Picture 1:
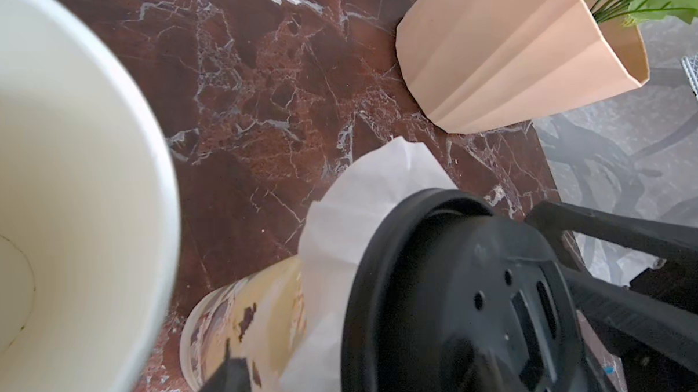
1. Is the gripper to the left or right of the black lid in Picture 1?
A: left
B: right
A
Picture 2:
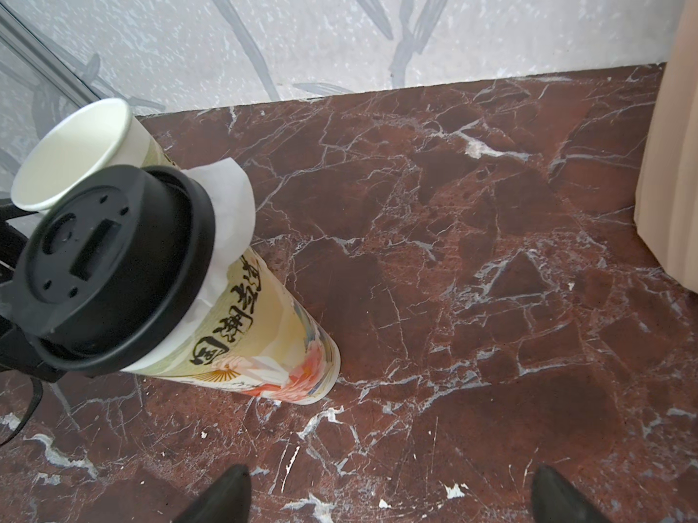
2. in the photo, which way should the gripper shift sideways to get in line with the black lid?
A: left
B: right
A
